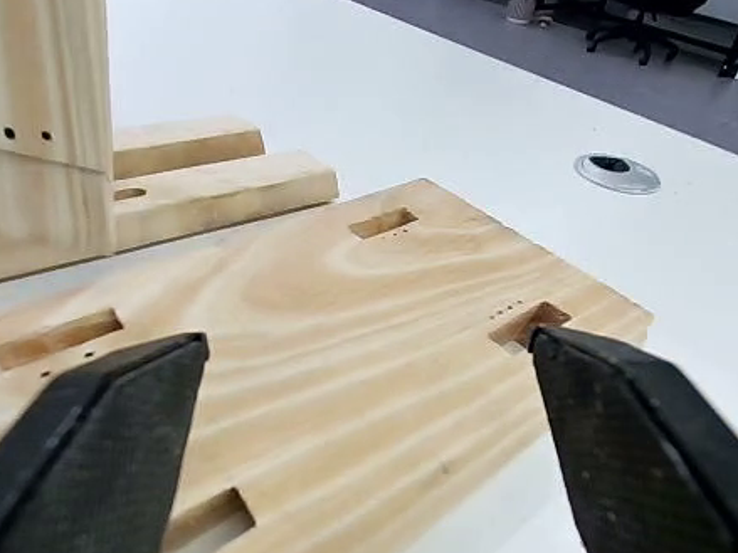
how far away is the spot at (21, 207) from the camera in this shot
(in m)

0.184 metres

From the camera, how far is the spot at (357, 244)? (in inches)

7.6 inches

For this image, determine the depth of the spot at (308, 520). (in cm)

11.1 centimetres

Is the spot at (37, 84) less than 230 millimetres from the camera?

yes

